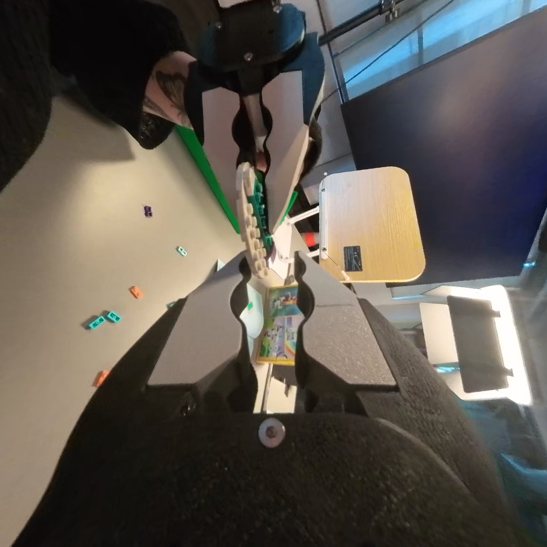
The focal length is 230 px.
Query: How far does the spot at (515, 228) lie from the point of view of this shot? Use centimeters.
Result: Roughly 153.0 cm from the viewpoint.
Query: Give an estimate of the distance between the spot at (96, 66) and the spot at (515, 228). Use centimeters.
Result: The distance is about 221.5 cm.
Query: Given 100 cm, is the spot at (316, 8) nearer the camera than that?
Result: No
